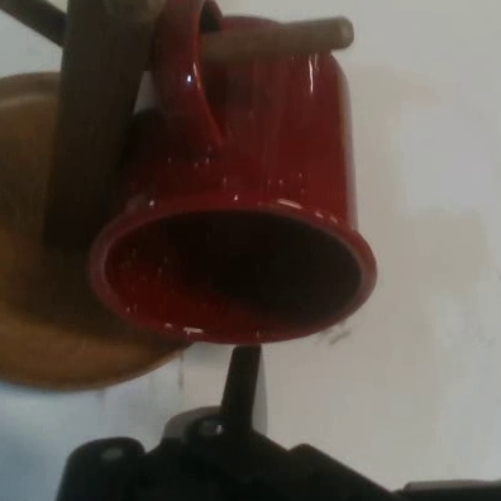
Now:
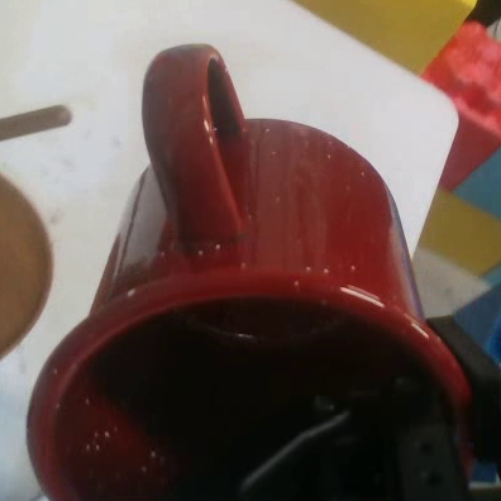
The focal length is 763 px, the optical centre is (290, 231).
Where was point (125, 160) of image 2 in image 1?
hidden
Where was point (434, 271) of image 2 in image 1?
out of view
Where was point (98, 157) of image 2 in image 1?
hidden
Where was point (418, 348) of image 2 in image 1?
moved
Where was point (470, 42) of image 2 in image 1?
out of view
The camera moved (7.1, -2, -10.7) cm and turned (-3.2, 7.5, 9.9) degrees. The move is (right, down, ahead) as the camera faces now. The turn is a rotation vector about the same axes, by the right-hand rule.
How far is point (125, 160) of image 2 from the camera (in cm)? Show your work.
Same point in image 1: hidden, so can't triangulate
Depth by eye ≈ 52.3 cm
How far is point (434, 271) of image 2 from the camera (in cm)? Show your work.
Same point in image 1: out of view, so can't triangulate
Depth by eye ≈ 133.0 cm
